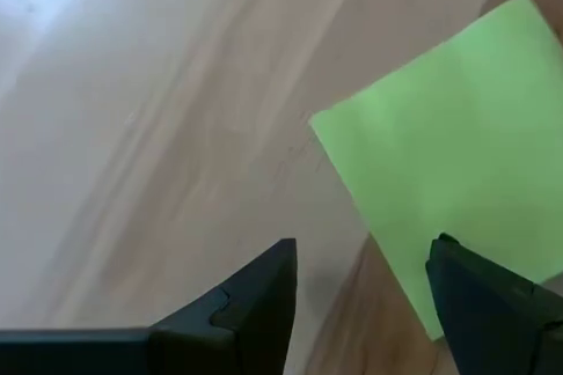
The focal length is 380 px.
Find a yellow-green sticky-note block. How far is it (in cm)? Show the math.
Position in the image: (483, 153)
Edges: (427, 52), (555, 274)
Span in pixels = √((555 − 427)² + (274 − 52)²) = 256 px
True span ≈ 7.4 cm
Distance = focal length × true span ÷ span in pixels = 380 × 7.4 ÷ 256 = 11.0 cm
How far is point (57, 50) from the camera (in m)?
0.122
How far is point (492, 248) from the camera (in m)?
0.105
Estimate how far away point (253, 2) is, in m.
0.121
